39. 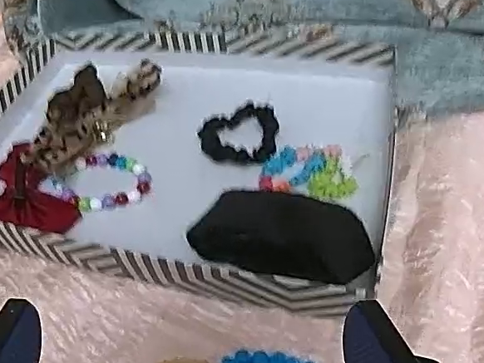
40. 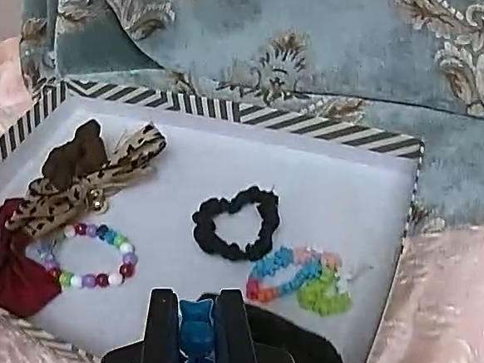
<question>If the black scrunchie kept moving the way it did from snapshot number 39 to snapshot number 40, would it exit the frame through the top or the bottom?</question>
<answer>the bottom</answer>
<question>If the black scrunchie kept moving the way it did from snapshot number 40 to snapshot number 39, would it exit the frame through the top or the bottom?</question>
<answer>the top</answer>
